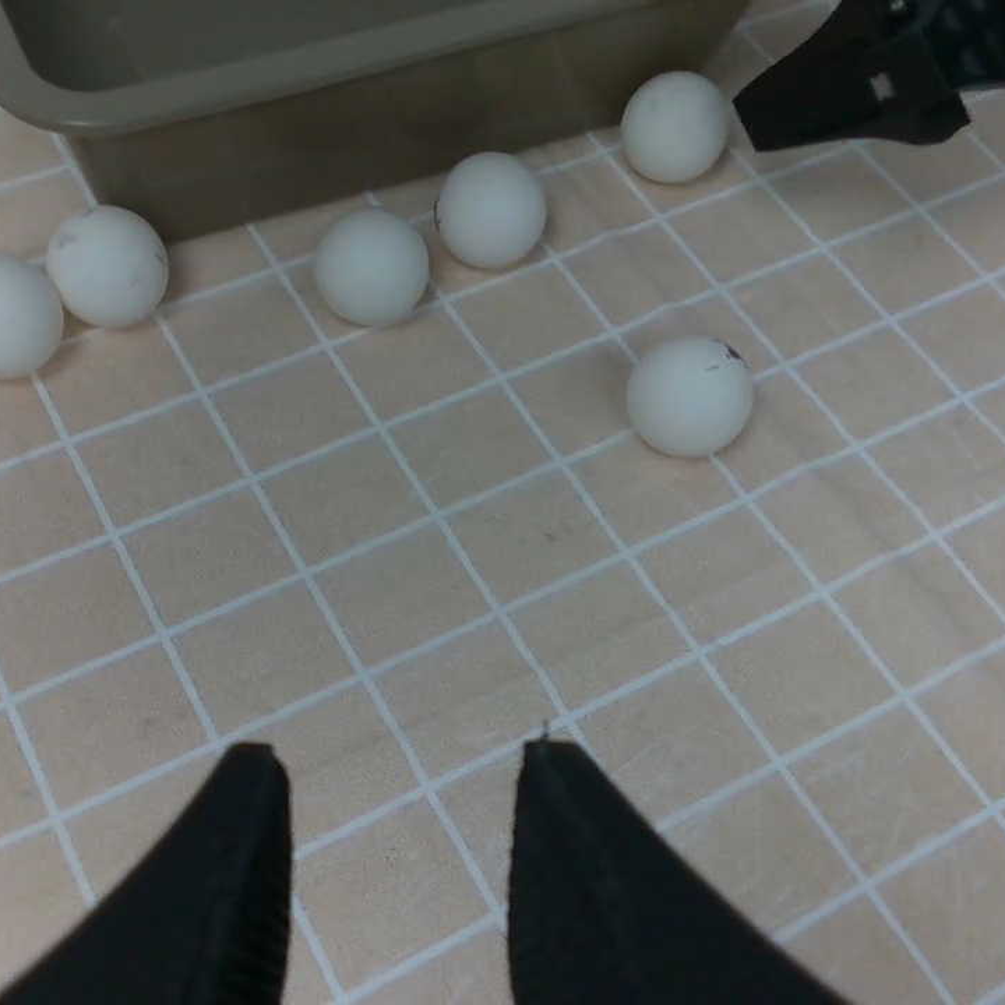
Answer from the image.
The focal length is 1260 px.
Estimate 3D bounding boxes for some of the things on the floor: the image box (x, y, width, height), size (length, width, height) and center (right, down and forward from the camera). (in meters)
- white ball: [625, 336, 129, 122]; [0.038, 0.029, 0.038]; [0.058, -0.030, 0.420] m
- white ball: [46, 205, 123, 124]; [0.038, 0.027, 0.039]; [-0.131, -0.074, 0.415] m
- white ball: [313, 207, 117, 121]; [0.036, 0.027, 0.037]; [-0.046, -0.076, 0.432] m
- white ball: [434, 152, 113, 117]; [0.036, 0.029, 0.037]; [-0.005, -0.099, 0.453] m

